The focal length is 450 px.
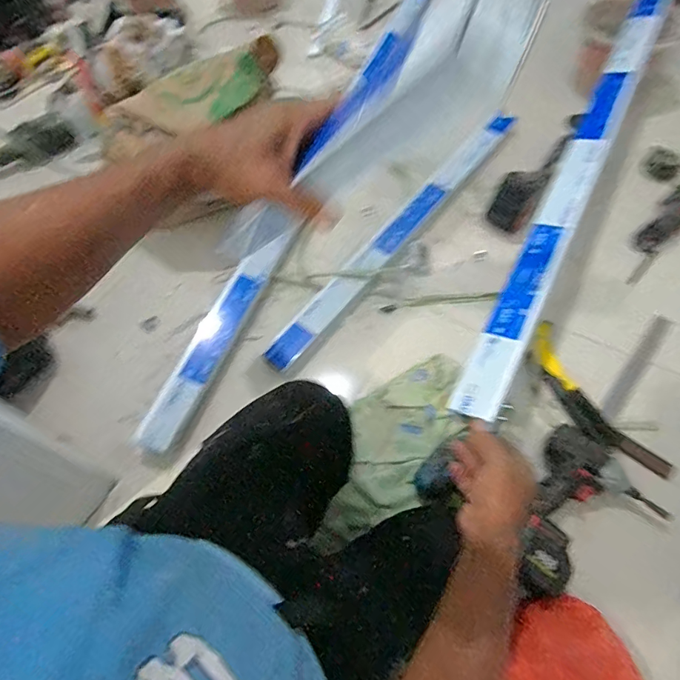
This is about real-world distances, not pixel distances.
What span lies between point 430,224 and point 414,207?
52mm

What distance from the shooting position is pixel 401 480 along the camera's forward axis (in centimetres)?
73.9

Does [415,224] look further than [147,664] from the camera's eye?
Yes

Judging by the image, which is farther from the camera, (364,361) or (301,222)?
(301,222)

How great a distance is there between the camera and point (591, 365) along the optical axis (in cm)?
83.7

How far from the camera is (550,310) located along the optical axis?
0.917 m

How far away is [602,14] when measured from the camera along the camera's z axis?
126.4cm

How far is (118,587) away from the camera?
10.55 inches

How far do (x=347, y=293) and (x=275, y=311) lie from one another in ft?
0.506

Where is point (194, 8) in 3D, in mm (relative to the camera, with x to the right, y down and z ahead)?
(-488, -1112, 1509)

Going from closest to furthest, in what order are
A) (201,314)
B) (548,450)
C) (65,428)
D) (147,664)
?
(147,664) → (548,450) → (65,428) → (201,314)

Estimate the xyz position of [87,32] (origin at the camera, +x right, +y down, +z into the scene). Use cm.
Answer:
(-74.3, -90.4, 132.2)

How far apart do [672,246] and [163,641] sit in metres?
1.122

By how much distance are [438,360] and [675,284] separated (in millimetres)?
514

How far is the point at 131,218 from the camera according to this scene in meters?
0.377

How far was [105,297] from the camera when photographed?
0.963m

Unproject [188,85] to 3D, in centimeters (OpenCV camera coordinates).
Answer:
(-31.2, -52.4, 92.7)

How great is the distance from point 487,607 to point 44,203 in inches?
19.75

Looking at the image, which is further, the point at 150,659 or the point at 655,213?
the point at 655,213

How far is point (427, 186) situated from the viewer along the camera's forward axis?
103.9 centimetres

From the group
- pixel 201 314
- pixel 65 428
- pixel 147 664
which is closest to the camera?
pixel 147 664

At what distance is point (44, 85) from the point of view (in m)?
1.399

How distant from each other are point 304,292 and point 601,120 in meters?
0.678
